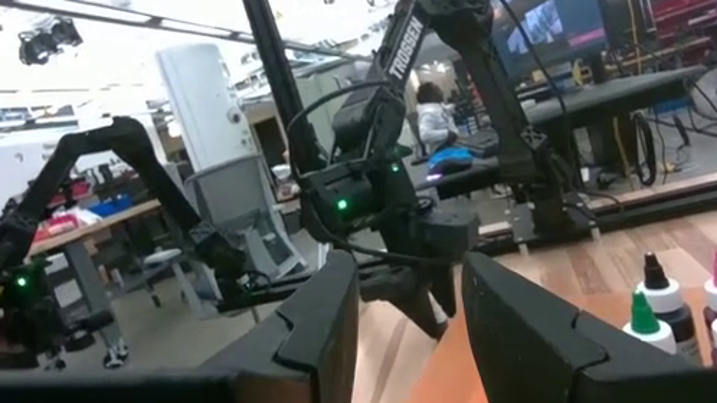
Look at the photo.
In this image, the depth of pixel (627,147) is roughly 175.9 cm.
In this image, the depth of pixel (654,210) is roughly 69.5 cm.
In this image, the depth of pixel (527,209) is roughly 80.8 cm.
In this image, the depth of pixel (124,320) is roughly 412.7 cm.
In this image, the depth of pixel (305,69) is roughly 489.2 cm.
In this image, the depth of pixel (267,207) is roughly 263.7 cm.
